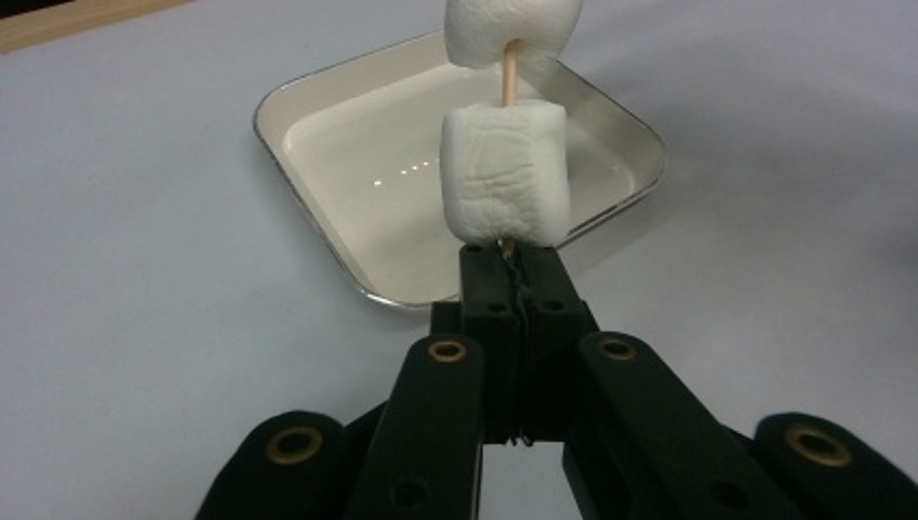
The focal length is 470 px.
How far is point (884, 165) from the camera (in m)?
0.23
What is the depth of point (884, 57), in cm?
28.2
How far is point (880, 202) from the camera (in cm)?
21.5
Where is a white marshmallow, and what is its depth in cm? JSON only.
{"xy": [501, 146], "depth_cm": 9.5}
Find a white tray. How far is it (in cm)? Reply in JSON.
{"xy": [349, 122], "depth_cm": 24.2}
